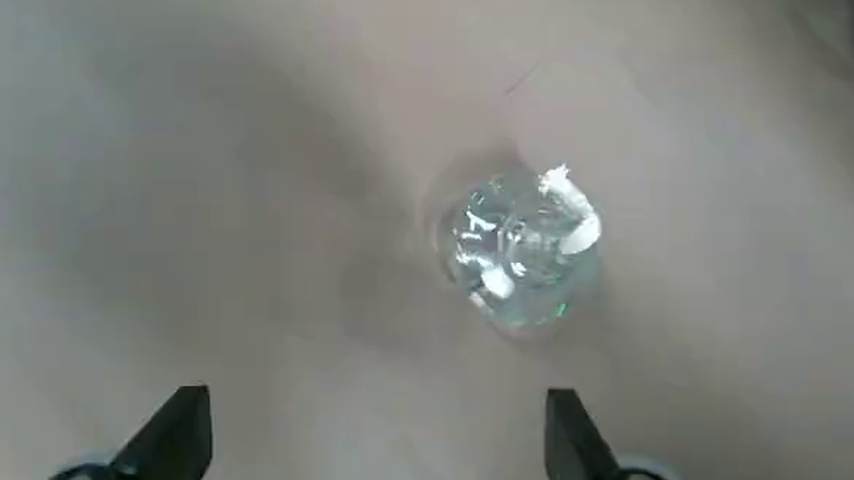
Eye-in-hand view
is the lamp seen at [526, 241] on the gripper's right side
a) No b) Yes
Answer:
b) Yes
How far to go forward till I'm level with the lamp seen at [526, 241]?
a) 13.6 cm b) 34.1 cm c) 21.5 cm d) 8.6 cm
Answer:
a) 13.6 cm
